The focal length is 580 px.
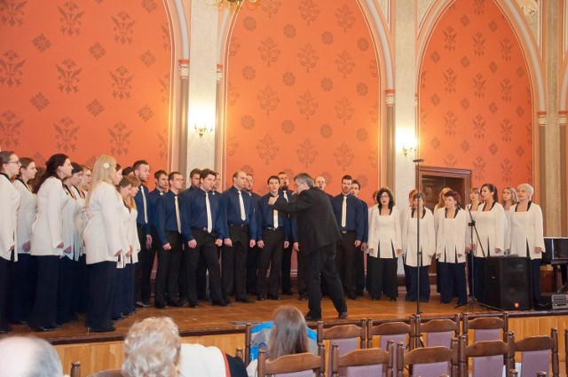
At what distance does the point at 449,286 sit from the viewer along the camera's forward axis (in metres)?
8.27

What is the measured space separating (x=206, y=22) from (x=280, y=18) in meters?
1.35

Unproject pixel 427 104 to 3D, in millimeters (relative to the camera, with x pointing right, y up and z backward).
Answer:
(2630, 1547, -10672)

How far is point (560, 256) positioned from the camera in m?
7.78

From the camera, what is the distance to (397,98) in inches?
405

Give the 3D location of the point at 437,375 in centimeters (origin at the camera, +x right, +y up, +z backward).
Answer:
(88, -107, -333)

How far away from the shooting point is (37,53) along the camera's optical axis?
773 centimetres

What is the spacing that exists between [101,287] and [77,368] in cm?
279

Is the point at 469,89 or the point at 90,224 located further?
the point at 469,89

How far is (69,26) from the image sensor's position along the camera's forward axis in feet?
26.1

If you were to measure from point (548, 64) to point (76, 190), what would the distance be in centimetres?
981

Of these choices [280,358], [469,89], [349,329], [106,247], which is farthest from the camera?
[469,89]

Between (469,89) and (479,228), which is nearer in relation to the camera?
(479,228)

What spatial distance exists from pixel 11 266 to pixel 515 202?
256 inches

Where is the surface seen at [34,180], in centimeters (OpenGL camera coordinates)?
(-262, 8, -610)

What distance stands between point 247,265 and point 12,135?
3.54 m

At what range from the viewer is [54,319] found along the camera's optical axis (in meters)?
5.20

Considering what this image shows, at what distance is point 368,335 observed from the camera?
4.27m

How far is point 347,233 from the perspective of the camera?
8.66 m

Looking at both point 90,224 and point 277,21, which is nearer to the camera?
point 90,224

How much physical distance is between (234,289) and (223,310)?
1.27 metres

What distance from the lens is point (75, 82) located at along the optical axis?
796 cm

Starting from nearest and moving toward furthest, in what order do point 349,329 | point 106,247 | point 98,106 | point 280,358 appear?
point 280,358
point 349,329
point 106,247
point 98,106
